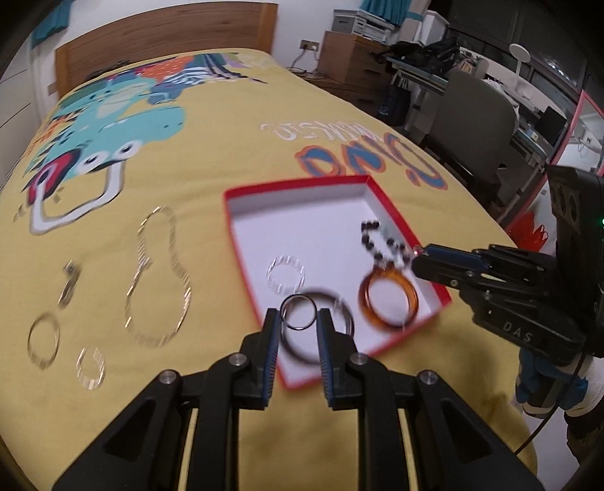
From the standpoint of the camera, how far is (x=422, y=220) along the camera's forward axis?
0.33m

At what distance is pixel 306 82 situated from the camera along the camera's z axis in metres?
0.88

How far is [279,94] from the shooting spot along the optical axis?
0.63m

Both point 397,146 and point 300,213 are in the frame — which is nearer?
point 300,213

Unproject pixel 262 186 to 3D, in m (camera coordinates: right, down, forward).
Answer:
(-0.041, -0.078, 0.254)

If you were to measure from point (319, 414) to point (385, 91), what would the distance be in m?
1.88

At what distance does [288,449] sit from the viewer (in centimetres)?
14.3

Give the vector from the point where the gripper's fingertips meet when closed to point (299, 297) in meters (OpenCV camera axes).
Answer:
(0.001, 0.007, 0.096)

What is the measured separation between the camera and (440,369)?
0.20 meters

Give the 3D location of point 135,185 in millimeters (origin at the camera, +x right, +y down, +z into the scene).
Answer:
(-245, -104, 274)

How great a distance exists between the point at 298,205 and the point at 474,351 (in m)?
0.30

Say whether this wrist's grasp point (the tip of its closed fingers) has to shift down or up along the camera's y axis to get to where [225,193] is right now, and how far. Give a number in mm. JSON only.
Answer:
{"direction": "up", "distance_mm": 100}

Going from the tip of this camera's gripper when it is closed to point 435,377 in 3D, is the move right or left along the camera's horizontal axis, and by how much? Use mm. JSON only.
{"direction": "right", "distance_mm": 48}

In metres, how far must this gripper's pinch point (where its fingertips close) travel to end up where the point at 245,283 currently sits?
0.09

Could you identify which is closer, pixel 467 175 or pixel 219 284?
pixel 219 284

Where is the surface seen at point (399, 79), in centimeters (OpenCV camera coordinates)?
(81.0, -141.3, 133.8)

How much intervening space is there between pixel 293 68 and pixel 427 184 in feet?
5.45

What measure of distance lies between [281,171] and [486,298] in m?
0.31

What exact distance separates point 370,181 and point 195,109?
488 millimetres

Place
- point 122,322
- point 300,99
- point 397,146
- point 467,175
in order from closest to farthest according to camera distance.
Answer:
point 122,322 < point 397,146 < point 300,99 < point 467,175

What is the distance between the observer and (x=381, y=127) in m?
0.58

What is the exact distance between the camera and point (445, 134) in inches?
33.44

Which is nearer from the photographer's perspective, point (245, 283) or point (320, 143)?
point (245, 283)

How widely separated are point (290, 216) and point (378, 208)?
125 mm

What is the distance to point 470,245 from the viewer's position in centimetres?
32.6

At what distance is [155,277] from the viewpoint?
209 millimetres

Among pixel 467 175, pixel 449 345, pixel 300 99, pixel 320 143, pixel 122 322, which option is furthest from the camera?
pixel 467 175
